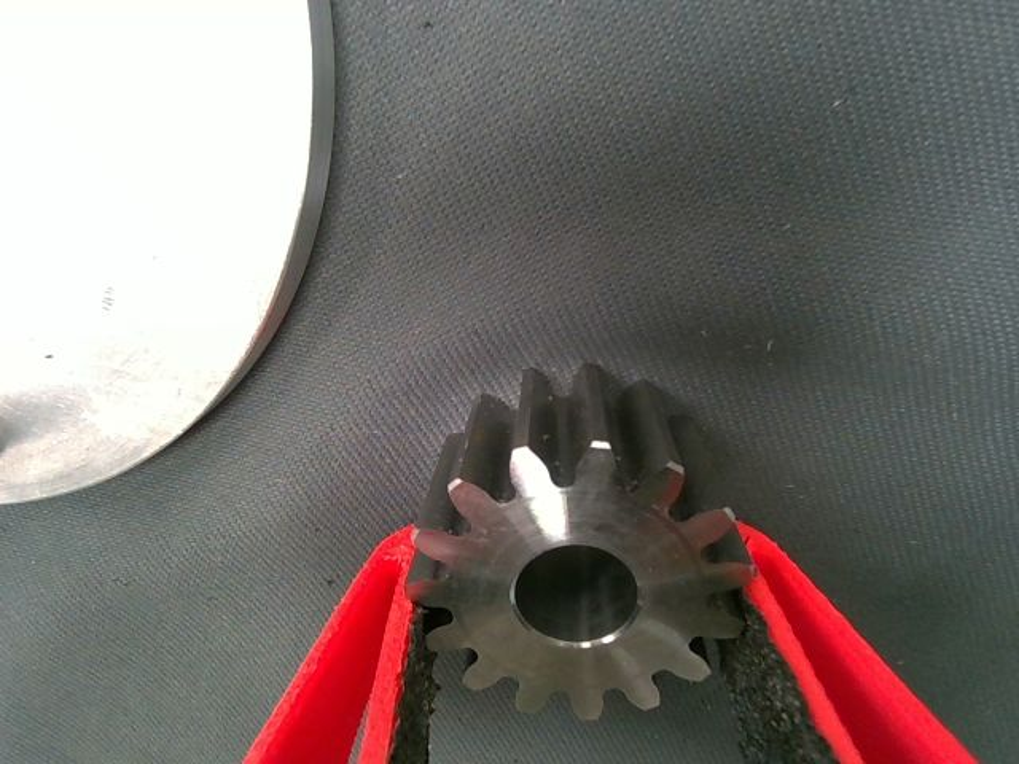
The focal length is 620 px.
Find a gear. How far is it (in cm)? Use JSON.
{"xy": [564, 569], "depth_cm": 8.0}
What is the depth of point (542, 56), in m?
0.072
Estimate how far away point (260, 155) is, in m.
0.074
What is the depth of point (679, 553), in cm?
7.3
